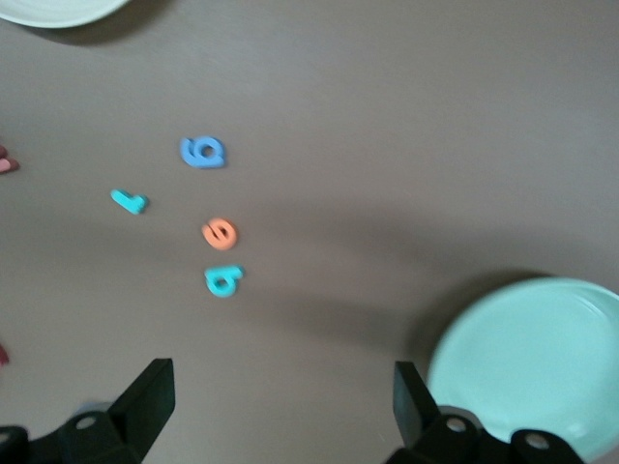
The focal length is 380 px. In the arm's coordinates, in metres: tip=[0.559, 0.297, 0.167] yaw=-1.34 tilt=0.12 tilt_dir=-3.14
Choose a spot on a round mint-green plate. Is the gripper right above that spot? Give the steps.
Round mint-green plate: at (527, 360)
Spot straight below the gripper: (302, 256)
Gap right in the picture ~ 0.209 m
Gap up in the picture ~ -0.100 m
Picture right, in the arm's axes = (cos(yaw), sin(yaw)) = (cos(-1.34), sin(-1.34)) = (0.229, -0.973)
Picture up, in the arm's axes = (-sin(yaw), cos(yaw)) = (0.973, 0.229)
Move = gap right * picture right + gap up * picture up = 0.209 * (0.229, -0.973) + (-0.100) * (0.973, 0.229) = (-0.049, -0.226) m
Goal = tip + move = (0.559, 0.297) + (-0.049, -0.226) = (0.510, 0.071) m
Distance to move = sqrt((-0.049)**2 + (-0.226)**2) = 0.231 m
Lined up (within 0.02 m)? 0.231 >= 0.02, so no
